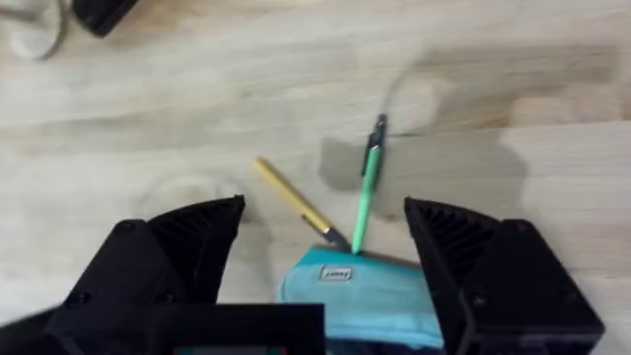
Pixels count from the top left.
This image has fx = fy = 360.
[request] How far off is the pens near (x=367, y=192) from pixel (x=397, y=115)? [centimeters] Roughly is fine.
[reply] ~8 cm
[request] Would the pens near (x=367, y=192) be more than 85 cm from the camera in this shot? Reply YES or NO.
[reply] NO
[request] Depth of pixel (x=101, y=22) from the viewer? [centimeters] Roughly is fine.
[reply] ~43 cm
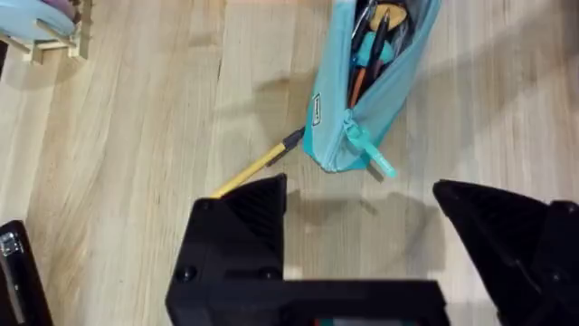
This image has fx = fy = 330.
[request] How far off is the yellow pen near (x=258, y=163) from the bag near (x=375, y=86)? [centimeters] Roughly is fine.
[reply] ~16 cm
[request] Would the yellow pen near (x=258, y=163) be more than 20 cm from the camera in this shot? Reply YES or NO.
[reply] YES
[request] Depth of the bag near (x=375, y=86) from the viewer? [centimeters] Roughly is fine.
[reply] ~29 cm
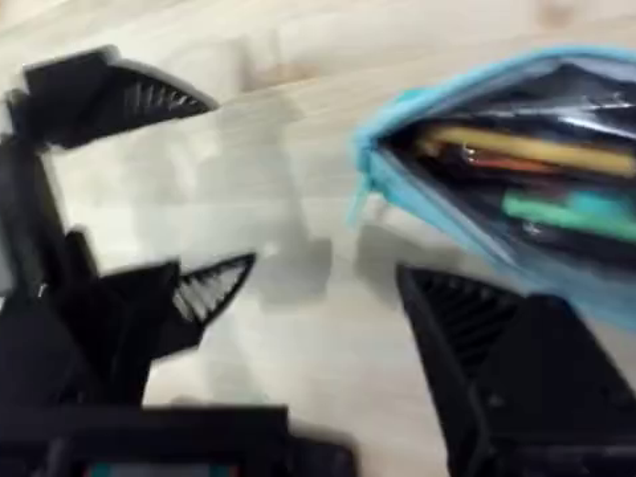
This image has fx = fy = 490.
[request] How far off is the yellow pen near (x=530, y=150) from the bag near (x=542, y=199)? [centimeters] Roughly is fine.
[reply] ~3 cm
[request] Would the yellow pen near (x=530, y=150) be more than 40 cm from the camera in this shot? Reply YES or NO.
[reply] NO
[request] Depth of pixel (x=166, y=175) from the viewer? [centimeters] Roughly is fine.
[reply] ~45 cm
